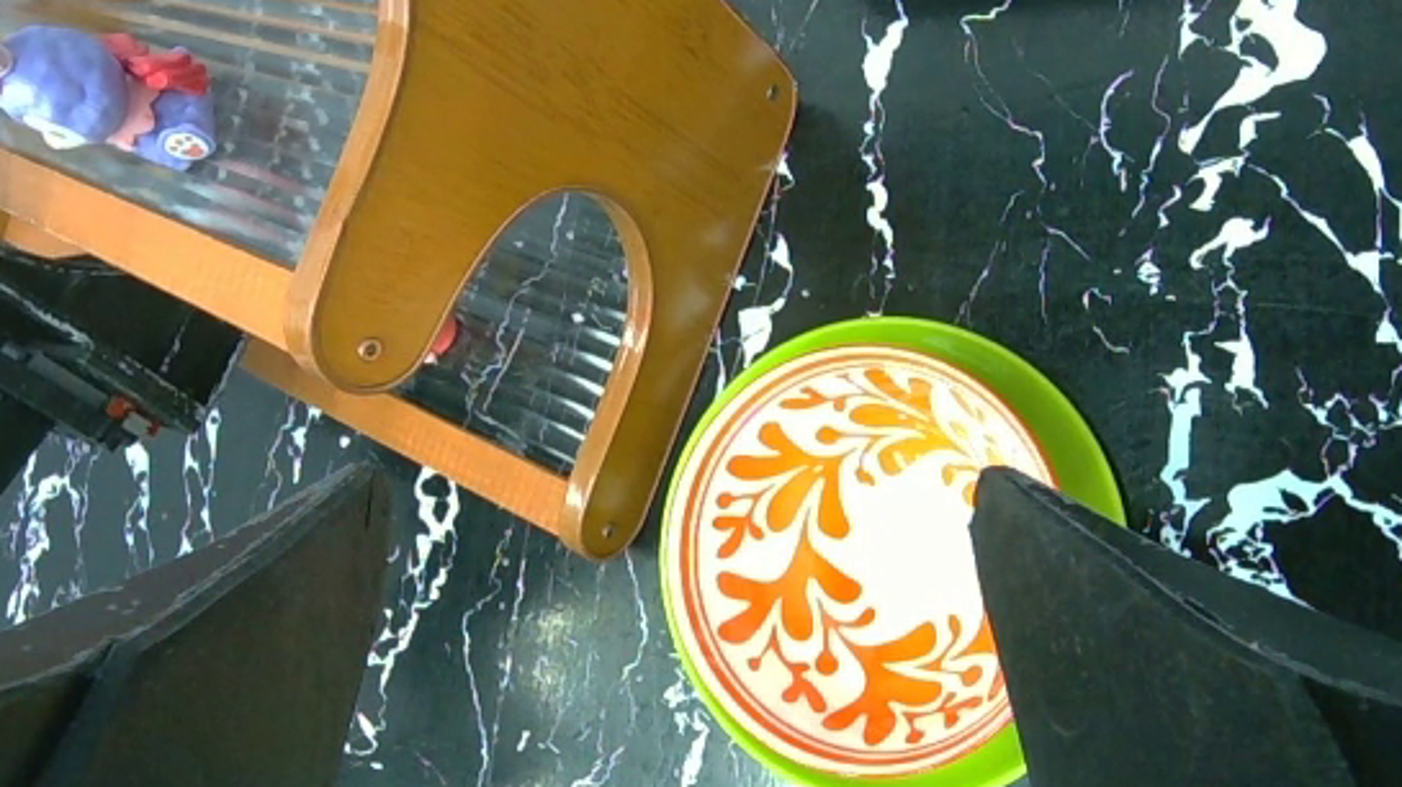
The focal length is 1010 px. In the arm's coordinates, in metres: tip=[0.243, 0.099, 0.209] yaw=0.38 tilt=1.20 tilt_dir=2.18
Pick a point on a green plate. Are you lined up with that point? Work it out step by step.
Green plate: pixel (1081, 446)
Where the gripper would land if it went straight down: (994, 558)
Offset right in the image ≈ 0.032 m
Offset up in the image ≈ 0.029 m
Image right, in the arm's axes = (cos(yaw), sin(yaw)) = (cos(0.38), sin(0.38)) = (0.929, 0.371)
Image up, in the arm's axes = (-sin(yaw), cos(yaw)) = (-0.371, 0.929)
Move = offset right × image right + offset up × image up = 0.032 × (0.929, 0.371) + 0.029 × (-0.371, 0.929) = (0.019, 0.039) m
Target = tip + move = (0.243, 0.099) + (0.019, 0.039) = (0.262, 0.138) m
Distance to move = √(0.019² + 0.039²) = 0.043 m
Lined up (within 0.02 m)? 0.043 ≥ 0.02, so no
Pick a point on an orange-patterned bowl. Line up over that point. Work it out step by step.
Orange-patterned bowl: pixel (819, 572)
Where the gripper would land if it went straight down: (994, 558)
Offset right in the image ≈ -0.050 m
Offset up in the image ≈ -0.004 m
Image right, in the arm's axes = (cos(yaw), sin(yaw)) = (cos(0.38), sin(0.38)) = (0.929, 0.371)
Image up, in the arm's axes = (-sin(yaw), cos(yaw)) = (-0.371, 0.929)
Move = offset right × image right + offset up × image up = -0.050 × (0.929, 0.371) + (-0.004) × (-0.371, 0.929) = (-0.045, -0.022) m
Target = tip + move = (0.243, 0.099) + (-0.045, -0.022) = (0.198, 0.077) m
Distance to move = √((-0.045)² + (-0.022)²) = 0.050 m
Lined up already (within 0.02 m)? 0.050 ≥ 0.02, so no
